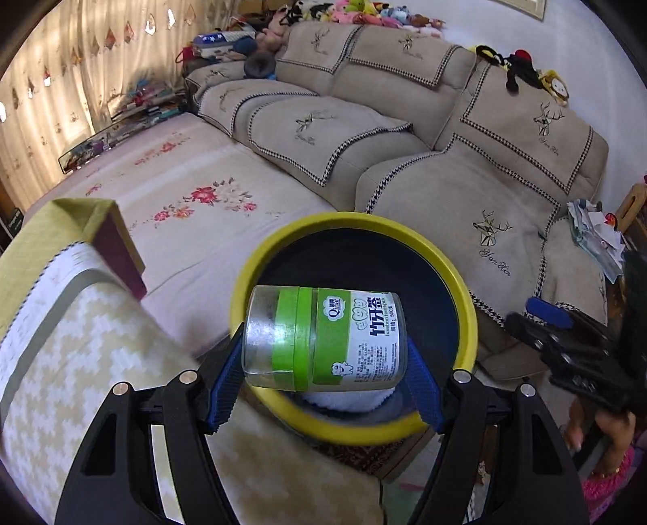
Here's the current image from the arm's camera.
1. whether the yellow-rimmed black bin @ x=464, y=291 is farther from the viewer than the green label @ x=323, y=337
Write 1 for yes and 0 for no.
1
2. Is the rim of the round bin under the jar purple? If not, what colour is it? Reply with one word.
Yellow
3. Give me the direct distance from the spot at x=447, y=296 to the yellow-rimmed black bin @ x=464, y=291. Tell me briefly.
Best guess: 2.3 cm.
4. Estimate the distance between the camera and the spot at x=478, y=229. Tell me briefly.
61.4 cm.
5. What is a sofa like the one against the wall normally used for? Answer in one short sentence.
It is normally used for sitting and relaxing on.
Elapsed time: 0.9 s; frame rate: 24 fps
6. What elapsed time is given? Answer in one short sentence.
The elapsed time given is 0.9 s.
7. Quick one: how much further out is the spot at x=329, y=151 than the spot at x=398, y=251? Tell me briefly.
Around 52.9 cm deeper.
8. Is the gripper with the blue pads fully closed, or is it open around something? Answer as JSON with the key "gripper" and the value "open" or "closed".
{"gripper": "open"}
